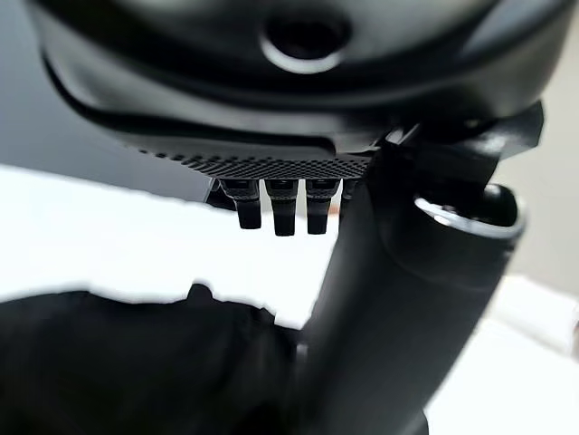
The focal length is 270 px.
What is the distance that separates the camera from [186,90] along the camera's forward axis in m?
0.052

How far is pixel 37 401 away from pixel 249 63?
0.132 meters

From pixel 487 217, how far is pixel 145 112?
7.5cm

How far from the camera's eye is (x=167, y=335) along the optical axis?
13.3 cm

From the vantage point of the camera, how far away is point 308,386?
9.7 cm

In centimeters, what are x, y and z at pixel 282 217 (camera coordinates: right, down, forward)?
(-1.3, -0.7, 18.4)

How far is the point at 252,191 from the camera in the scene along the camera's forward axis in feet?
0.447

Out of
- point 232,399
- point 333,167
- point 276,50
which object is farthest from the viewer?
point 232,399

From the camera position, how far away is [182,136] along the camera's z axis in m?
0.064

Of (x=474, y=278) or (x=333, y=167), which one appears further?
(x=333, y=167)

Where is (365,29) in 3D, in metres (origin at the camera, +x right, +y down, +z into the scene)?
(0.010, -0.030, 0.041)

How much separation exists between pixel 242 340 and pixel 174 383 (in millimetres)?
35

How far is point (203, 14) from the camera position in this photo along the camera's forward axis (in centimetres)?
4.0

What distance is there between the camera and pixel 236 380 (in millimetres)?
122

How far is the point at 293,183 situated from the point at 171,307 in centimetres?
9.6

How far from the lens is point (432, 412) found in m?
0.309

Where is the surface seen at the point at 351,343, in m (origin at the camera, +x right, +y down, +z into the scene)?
(0.013, 0.030, 0.073)

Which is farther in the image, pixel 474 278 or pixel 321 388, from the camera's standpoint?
pixel 321 388

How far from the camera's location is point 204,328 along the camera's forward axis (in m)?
0.142

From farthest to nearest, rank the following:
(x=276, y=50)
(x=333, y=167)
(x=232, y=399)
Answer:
(x=232, y=399), (x=333, y=167), (x=276, y=50)

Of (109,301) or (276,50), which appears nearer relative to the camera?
(276,50)

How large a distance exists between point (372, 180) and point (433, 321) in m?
0.036

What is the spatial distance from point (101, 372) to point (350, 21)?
136mm
